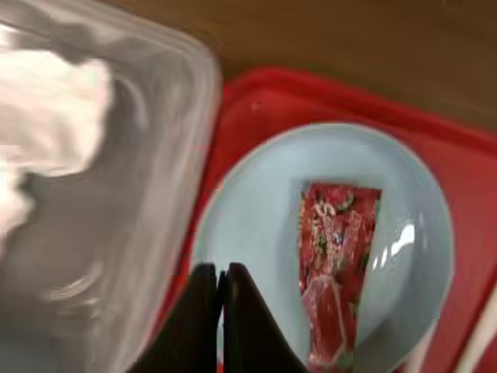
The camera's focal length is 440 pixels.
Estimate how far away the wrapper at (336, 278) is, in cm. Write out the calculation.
Physical size ≈ 4.6 cm
Endpoints: (300, 272), (363, 283)
Size in the image = √((363 - 300)² + (283 - 272)²) = 64 px
Distance = focal length · physical size / size in the image = 440 · 4.6 / 64 = 31.6 cm
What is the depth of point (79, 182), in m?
0.26
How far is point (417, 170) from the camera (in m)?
0.30
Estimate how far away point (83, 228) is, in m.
0.27
